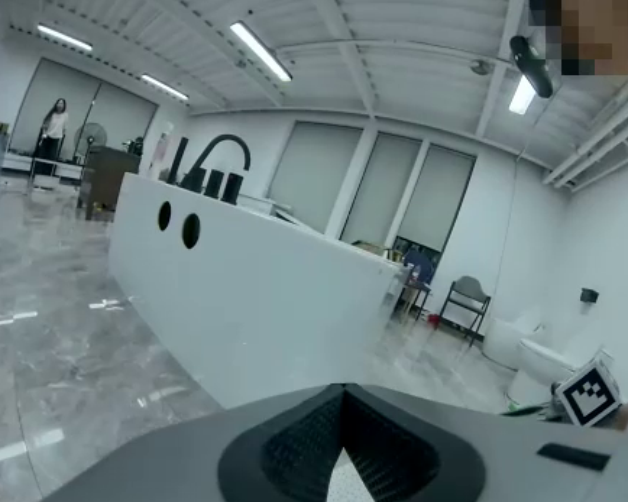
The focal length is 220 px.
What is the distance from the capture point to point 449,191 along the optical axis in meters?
2.953

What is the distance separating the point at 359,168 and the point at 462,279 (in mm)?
2406

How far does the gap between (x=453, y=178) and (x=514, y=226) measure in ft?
3.825

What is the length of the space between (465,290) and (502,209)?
137.4cm

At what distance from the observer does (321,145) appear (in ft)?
13.153

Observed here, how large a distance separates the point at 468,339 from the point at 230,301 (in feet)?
10.137

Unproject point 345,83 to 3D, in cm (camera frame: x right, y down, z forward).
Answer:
(43.0, -271.3, 307.5)

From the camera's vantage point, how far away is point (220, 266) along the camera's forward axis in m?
0.565

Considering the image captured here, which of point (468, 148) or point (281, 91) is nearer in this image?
point (468, 148)

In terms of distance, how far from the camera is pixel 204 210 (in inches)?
24.33

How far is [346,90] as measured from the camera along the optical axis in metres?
3.251

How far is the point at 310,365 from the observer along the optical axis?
42.4 cm

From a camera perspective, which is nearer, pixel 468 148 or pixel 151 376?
pixel 151 376

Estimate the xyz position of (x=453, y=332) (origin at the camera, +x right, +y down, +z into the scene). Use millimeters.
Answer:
(1922, 1102, 2514)

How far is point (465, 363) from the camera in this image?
4.923 ft

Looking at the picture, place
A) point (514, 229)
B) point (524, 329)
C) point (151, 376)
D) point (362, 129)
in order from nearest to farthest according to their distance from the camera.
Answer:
point (151, 376), point (524, 329), point (514, 229), point (362, 129)

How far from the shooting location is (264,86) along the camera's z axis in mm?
3640

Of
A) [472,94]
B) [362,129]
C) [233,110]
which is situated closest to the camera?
[472,94]

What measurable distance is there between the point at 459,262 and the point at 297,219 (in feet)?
9.376

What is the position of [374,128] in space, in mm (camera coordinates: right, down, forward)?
(999, -2182, 3516)

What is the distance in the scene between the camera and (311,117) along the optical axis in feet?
13.321

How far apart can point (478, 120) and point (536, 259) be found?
2176mm

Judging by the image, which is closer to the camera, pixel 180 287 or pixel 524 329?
pixel 180 287
